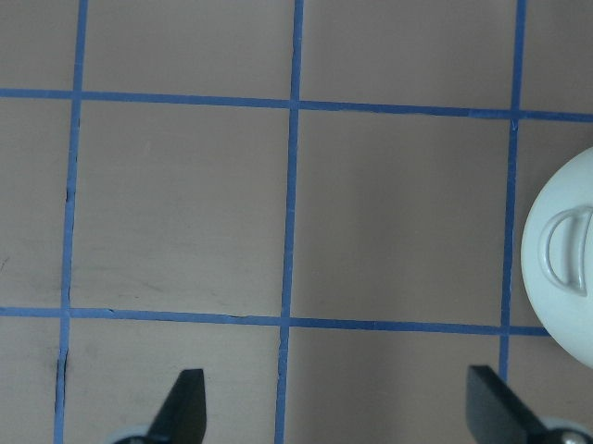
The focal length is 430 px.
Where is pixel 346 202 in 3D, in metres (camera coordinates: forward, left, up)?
(0.471, -0.050, 0.021)

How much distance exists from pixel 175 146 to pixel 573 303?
1.364 ft

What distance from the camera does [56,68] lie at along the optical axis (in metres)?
0.473

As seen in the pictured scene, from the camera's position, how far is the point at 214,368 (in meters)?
0.468

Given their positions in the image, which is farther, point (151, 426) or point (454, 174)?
point (454, 174)

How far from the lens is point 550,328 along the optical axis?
42.6 cm

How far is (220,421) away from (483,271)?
33.1 centimetres

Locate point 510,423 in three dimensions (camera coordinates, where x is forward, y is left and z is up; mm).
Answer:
(114, -56, -54)

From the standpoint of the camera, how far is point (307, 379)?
1.534ft

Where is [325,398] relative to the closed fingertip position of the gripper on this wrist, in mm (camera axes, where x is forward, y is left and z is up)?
(307, -16, -135)

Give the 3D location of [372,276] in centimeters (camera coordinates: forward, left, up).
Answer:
(47.0, -7.8, -6.0)

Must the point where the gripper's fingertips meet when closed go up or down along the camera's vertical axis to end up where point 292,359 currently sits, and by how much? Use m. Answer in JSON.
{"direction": "down", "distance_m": 0.093}

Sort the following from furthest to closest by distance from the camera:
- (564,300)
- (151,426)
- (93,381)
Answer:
(93,381) > (564,300) > (151,426)

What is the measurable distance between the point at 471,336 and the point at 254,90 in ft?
1.182

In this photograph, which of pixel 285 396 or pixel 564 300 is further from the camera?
pixel 285 396

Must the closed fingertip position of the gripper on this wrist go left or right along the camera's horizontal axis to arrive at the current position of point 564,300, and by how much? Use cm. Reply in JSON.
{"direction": "right", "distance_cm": 22.2}

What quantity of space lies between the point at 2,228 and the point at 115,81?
20.4 centimetres

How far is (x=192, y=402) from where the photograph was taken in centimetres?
13.0

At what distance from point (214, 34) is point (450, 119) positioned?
0.910 ft

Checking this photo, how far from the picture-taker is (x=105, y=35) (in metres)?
0.474

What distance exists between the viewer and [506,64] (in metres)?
0.473

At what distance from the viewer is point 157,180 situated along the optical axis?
471mm

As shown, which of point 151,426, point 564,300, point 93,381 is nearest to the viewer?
point 151,426

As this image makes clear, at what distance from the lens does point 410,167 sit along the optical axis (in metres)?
0.472

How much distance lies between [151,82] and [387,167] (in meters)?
0.277

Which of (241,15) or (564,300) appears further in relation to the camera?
(241,15)

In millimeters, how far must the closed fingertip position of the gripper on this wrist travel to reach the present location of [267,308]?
314
